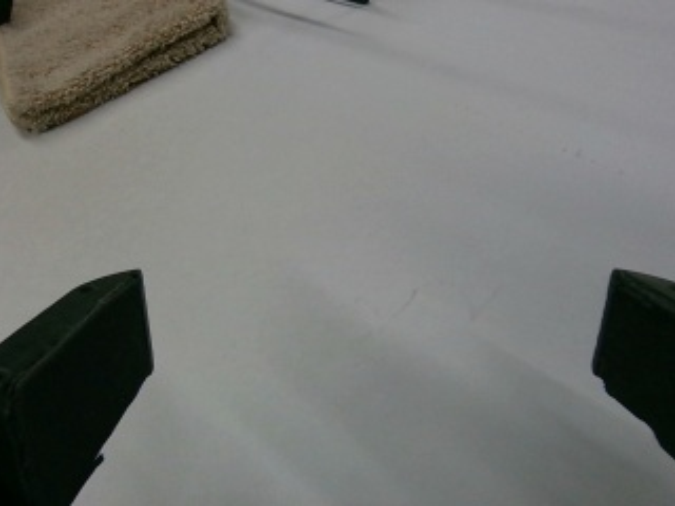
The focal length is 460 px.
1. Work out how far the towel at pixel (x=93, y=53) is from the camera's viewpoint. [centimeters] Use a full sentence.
The towel at pixel (x=93, y=53) sits 23.5 cm from the camera.
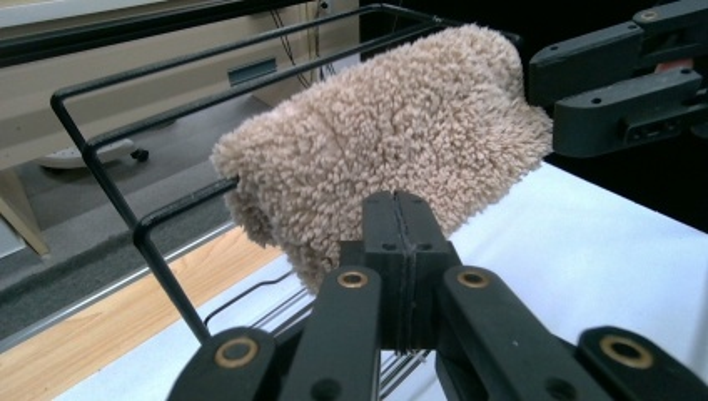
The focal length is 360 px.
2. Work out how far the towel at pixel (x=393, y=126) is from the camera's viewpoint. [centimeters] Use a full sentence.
The towel at pixel (x=393, y=126) sits 12.2 cm from the camera.
